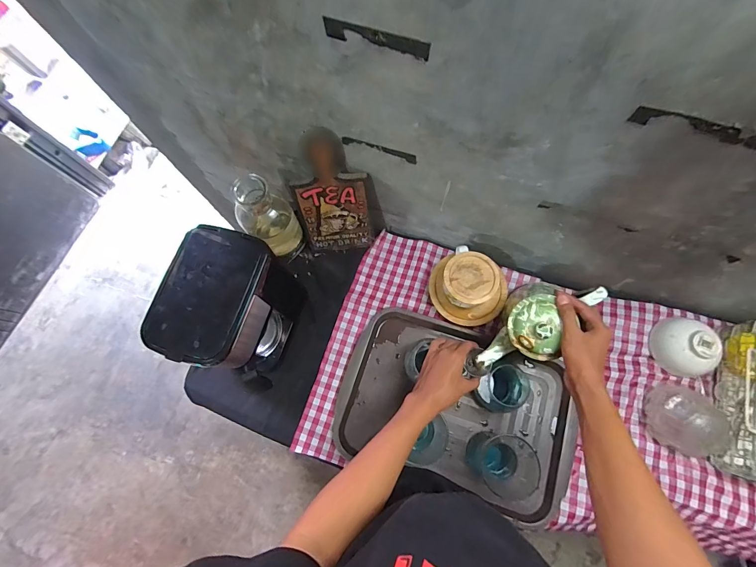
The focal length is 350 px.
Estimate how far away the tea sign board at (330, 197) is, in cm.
67.3
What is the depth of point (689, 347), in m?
0.60
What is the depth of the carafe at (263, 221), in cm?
70.9
